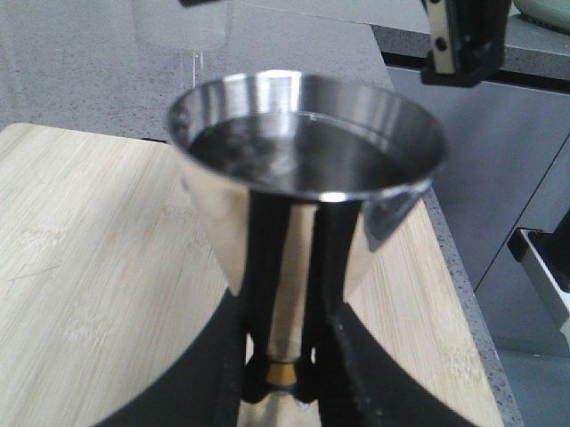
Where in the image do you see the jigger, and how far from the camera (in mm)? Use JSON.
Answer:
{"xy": [308, 150], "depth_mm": 114}

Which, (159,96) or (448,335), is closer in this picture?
(448,335)

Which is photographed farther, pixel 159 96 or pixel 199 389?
pixel 159 96

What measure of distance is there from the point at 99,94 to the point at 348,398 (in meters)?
0.37

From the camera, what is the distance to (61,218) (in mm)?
230

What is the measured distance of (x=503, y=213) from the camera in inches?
35.19

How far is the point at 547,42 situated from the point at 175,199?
753mm

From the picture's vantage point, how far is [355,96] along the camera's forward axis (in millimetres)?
113

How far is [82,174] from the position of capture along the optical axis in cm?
26.0

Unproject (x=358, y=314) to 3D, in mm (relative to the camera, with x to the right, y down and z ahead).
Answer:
(35, 56, 208)

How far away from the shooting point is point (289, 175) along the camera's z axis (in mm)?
112

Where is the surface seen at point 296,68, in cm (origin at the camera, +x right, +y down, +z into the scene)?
(1.2, -14.5, 49.9)

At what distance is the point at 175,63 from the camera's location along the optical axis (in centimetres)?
45.7

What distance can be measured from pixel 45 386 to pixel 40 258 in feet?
0.22

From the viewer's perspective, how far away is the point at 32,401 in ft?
0.52

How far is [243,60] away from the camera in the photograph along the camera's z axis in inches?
19.46

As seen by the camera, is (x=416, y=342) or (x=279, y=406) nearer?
(x=279, y=406)
